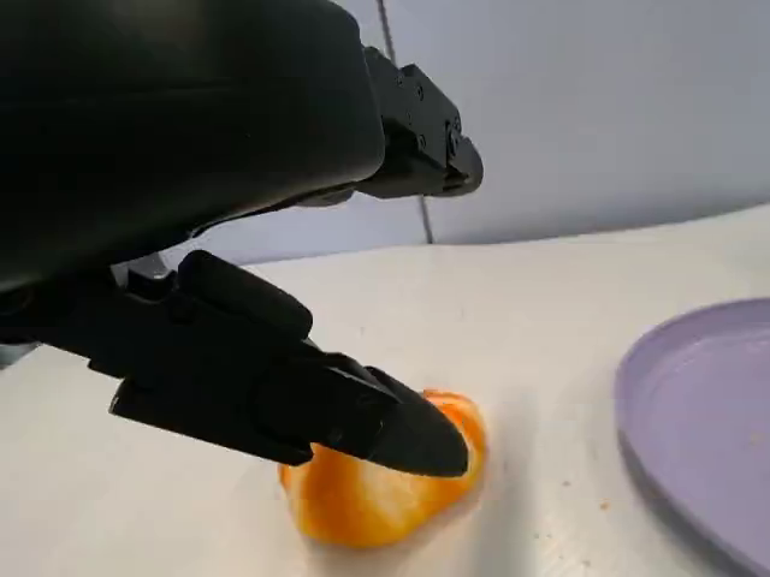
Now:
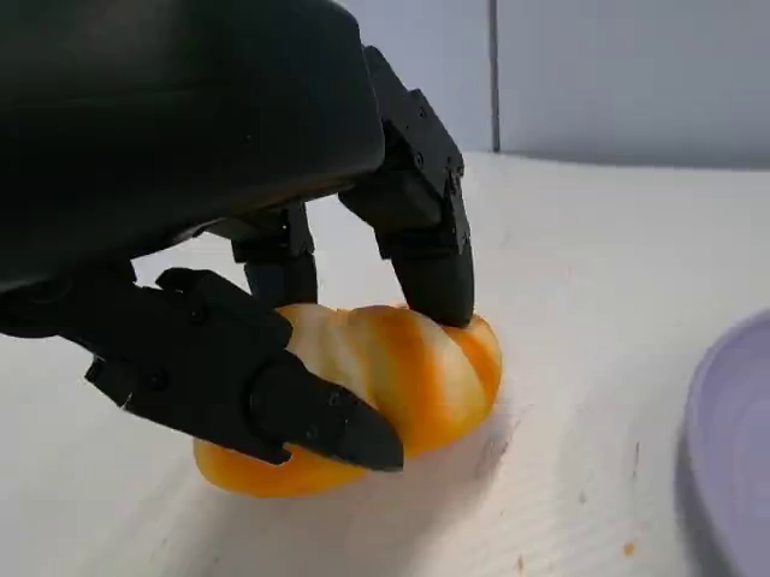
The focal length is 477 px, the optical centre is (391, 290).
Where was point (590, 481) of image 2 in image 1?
[568, 470]
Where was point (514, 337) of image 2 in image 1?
[488, 386]
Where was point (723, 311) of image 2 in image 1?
[627, 339]
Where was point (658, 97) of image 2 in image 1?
[547, 188]
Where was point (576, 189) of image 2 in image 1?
[503, 266]
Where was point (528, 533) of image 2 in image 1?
[537, 513]
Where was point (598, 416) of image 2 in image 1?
[562, 427]
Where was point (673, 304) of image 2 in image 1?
[593, 340]
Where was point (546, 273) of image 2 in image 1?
[499, 335]
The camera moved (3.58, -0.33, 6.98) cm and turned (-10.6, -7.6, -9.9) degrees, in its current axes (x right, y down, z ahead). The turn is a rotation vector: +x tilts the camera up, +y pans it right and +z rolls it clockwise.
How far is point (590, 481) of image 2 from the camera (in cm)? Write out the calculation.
Same point in image 1: (568, 470)
Lens distortion: small
Corrected for the turn = (568, 470) rotated by (10.6, 7.6, 9.9) degrees = (604, 414)
Shift in y = 414 − 481 = -67 px
Pixels from centre = 414 − 290 = 124 px
Depth = (focal length × move down − pixels from centre × move ahead) / shift = (477 × (-0.33) − 124 × 6.98) / (-67) = (-157.41 − 865.52) / (-67) = -1022.93 / (-67) = 15.3 cm
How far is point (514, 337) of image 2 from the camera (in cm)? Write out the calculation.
Same point in image 1: (488, 386)
Lens distortion: small
Corrected for the turn = (488, 386) rotated by (10.6, 7.6, 9.9) degrees = (542, 319)
Shift in x = 542 − 514 = 28 px
Pixels from centre = 542 − 391 = 151 px
Depth = (focal length × move right − pixels from centre × move ahead) / shift = (477 × 3.58 − 151 × 6.98) / 28 = (1707.66 − 1053.98) / 28 = 653.68 / 28 = 23.3 cm
